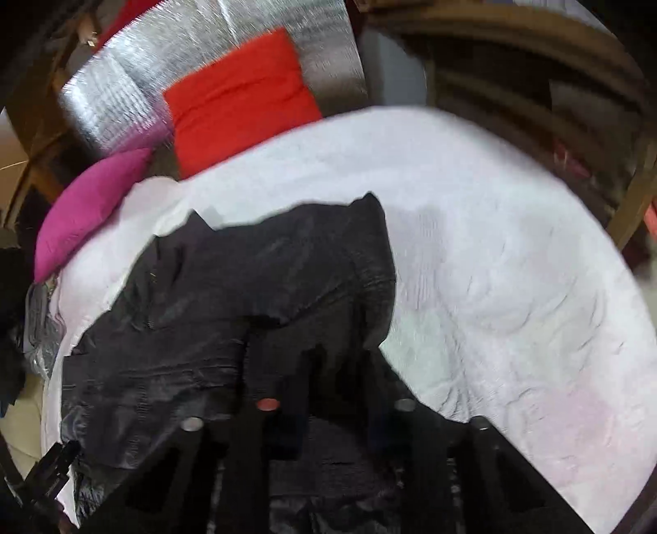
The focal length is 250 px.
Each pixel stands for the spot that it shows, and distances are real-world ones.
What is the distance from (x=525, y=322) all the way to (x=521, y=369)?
0.039 m

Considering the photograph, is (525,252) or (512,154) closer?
(525,252)

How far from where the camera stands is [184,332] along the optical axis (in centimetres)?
18.8

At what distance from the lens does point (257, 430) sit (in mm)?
64

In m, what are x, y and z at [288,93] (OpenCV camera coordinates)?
(-0.105, -0.473, 0.473)

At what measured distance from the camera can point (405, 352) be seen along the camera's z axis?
0.181 meters

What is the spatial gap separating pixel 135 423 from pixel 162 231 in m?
0.333

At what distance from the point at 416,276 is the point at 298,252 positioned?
0.319 ft

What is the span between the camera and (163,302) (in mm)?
234

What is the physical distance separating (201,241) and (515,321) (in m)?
0.334

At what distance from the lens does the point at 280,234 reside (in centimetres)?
22.4

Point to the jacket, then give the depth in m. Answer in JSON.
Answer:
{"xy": [246, 279], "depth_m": 0.205}

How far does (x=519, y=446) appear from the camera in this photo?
4.21 inches

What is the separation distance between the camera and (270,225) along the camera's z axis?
0.782 ft

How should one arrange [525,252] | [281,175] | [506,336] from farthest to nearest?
[281,175], [525,252], [506,336]

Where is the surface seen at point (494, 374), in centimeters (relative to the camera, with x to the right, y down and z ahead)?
(11.3, 6.0, 14.2)

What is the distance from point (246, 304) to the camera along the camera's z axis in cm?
18.8
